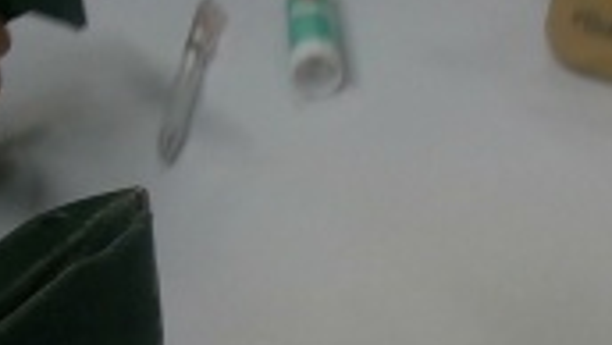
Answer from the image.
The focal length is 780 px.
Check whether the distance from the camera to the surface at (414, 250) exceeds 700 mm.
Nope.
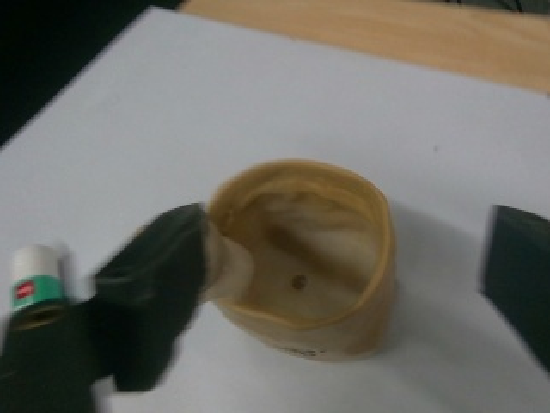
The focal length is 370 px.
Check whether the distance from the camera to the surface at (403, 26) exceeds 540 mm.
Nope.
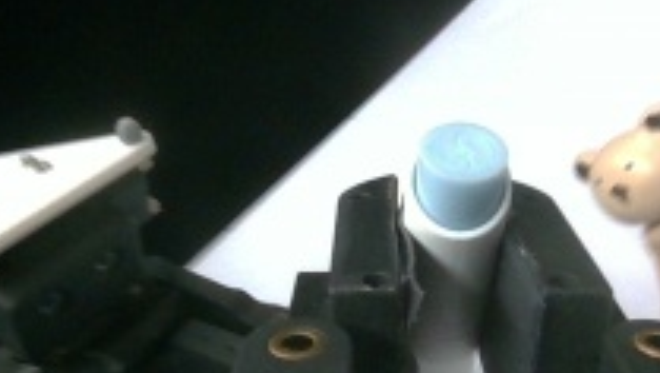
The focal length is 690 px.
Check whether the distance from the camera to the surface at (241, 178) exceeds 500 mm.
Yep.
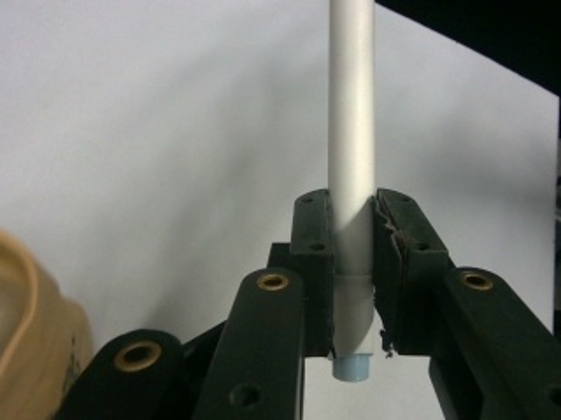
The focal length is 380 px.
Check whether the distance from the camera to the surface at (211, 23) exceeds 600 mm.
Nope.
